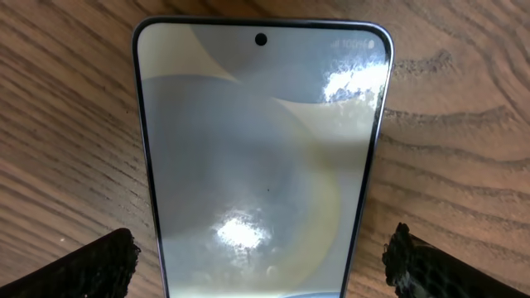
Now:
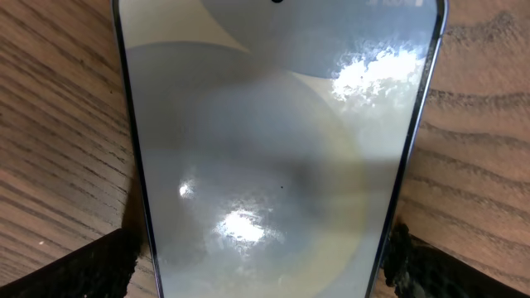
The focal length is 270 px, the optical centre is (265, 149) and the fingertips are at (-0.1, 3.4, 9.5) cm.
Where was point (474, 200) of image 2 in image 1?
[433, 202]
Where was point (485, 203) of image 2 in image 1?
[442, 204]
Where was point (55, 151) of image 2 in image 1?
[79, 160]
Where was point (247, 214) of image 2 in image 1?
[239, 213]
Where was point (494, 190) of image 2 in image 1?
[449, 193]
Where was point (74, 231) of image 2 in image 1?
[91, 229]
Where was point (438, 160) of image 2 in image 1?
[400, 167]
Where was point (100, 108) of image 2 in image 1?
[117, 125]
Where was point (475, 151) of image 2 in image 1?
[430, 161]
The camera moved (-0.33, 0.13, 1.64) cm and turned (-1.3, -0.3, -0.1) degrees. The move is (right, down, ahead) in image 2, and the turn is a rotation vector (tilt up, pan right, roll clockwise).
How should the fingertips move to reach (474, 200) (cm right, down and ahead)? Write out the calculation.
In image 1: (433, 202)
Lens distortion: small
With the camera's turn undone = (433, 202) rotated by (1.3, 0.3, 0.1) degrees = (434, 196)
Shift in x = 434 - 474 = -40 px
Pixels from centre = 434 - 265 = 169 px
Depth = (focal length × move right - pixels from centre × move ahead) / shift = (270 × (-0.33) - 169 × 1.64) / (-40) = (-89.1 - 277.16) / (-40) = -366.26 / (-40) = 9.2 cm
Right of the camera = (x - centre x) × depth / focal length = (474 - 265) × 9.2 / 270 = 7.1 cm
Down from the camera = (y - centre y) × depth / focal length = (200 - 149) × 9.2 / 270 = 1.7 cm
Offset = (right, down, depth) - fingertips = (7.1, 1.7, 9.2) - (-0.1, 3.4, 9.5) = (7.2, -1.7, -0.3) cm
Would the fingertips close on that exact spot? no
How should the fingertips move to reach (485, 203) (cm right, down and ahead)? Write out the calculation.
In image 1: (442, 204)
Lens distortion: small
With the camera's turn undone = (442, 204) rotated by (1.3, 0.3, 0.1) degrees = (443, 198)
Shift in x = 443 - 485 = -42 px
Pixels from centre = 443 - 265 = 178 px
Depth = (focal length × move right - pixels from centre × move ahead) / shift = (270 × (-0.33) - 178 × 1.64) / (-42) = (-89.1 - 291.92) / (-42) = -381.02 / (-42) = 9.1 cm
Right of the camera = (x - centre x) × depth / focal length = (485 - 265) × 9.1 / 270 = 7.4 cm
Down from the camera = (y - centre y) × depth / focal length = (203 - 149) × 9.1 / 270 = 1.8 cm
Offset = (right, down, depth) - fingertips = (7.4, 1.8, 9.1) - (-0.1, 3.4, 9.5) = (7.5, -1.6, -0.4) cm
Would the fingertips close on that exact spot? no
